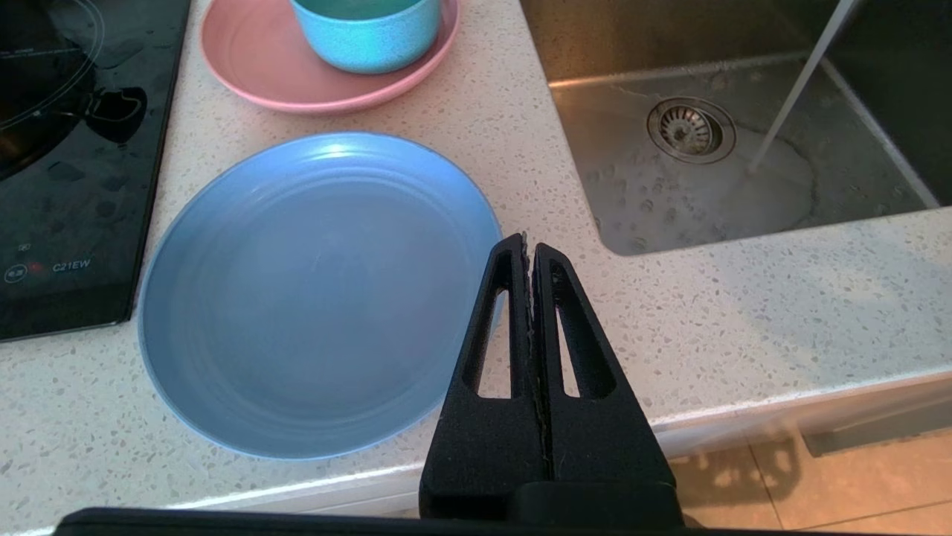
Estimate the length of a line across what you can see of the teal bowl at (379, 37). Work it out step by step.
Real span ≈ 9.5 cm
Opposite edges: (306, 37), (435, 37)
Span in the image = 435 - 306 = 129 px
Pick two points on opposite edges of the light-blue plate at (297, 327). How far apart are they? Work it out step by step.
Real span ≈ 20.3 cm
Opposite edges: (252, 454), (367, 133)
Span in the image = sqrt((367 - 252)^2 + (454 - 133)^2) = 341 px
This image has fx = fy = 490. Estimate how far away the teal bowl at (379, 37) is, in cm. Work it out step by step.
Depth = focal length * real span / span in the image = 490 * 9.5 / 129 = 36.1 cm
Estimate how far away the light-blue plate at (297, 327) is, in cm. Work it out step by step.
Depth = focal length * real span / span in the image = 490 * 20.3 / 341 = 29.2 cm
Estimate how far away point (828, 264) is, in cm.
30.3
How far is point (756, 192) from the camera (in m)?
0.614
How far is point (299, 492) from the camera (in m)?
0.250
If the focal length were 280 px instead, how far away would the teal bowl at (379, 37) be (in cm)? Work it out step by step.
Depth = focal length * real span / span in the image = 280 * 9.5 / 129 = 20.6 cm
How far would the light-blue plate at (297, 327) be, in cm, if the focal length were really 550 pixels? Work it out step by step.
Depth = focal length * real span / span in the image = 550 * 20.3 / 341 = 32.7 cm
